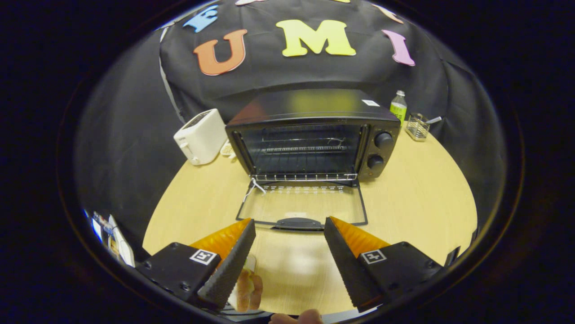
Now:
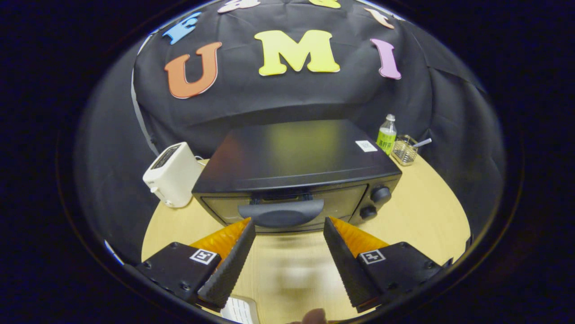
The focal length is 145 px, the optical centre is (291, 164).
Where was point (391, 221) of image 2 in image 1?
[400, 184]
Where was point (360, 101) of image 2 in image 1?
[377, 82]
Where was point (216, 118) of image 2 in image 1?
[242, 92]
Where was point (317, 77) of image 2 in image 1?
[335, 59]
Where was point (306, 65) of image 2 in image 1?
[325, 49]
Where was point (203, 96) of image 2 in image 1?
[232, 73]
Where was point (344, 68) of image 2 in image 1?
[360, 52]
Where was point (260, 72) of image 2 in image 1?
[284, 53]
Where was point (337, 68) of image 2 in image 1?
[353, 52]
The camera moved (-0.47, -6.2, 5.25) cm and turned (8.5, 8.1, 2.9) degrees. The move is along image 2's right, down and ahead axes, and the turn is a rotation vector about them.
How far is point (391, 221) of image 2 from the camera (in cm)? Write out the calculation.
Same point in image 1: (400, 184)
Lens distortion: too large to triangulate
Depth ~ 25.6 cm
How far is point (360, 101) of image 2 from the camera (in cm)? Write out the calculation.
Same point in image 1: (377, 82)
Lens distortion: too large to triangulate
Depth ~ 59.1 cm
